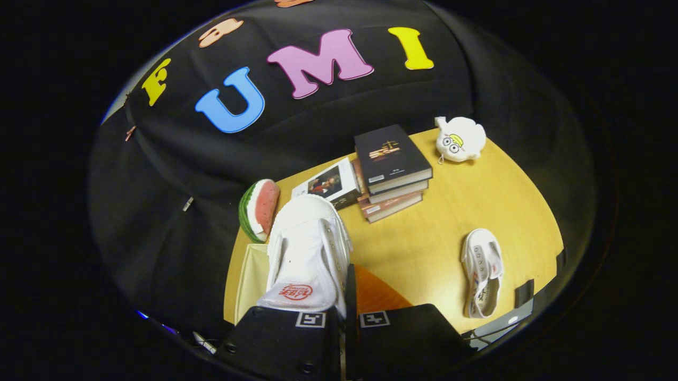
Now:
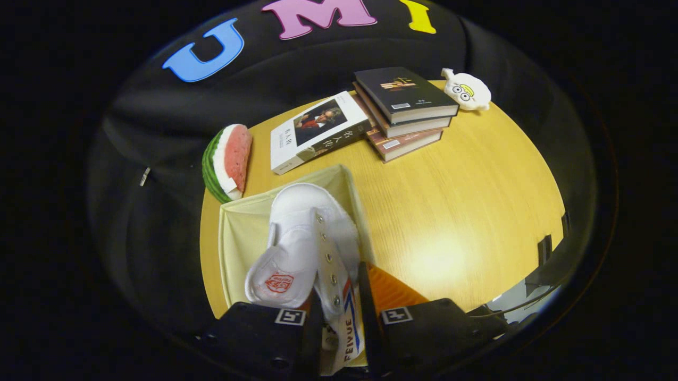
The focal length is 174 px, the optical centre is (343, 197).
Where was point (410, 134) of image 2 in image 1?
[390, 200]
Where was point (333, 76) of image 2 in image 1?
[342, 135]
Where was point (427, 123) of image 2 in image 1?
[404, 188]
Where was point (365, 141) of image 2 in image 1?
[357, 205]
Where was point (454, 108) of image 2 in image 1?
[428, 171]
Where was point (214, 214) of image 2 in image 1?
[242, 249]
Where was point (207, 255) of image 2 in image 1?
[232, 278]
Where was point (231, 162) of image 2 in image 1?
[260, 212]
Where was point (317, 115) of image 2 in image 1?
[323, 181]
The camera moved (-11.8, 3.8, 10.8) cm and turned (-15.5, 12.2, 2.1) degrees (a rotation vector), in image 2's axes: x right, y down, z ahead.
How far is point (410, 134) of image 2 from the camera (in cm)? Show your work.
In image 1: (390, 200)
Lens distortion: too large to triangulate
Depth ≈ 33.7 cm
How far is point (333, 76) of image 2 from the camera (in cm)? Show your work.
In image 1: (342, 135)
Lens distortion: too large to triangulate
Depth ≈ 52.7 cm
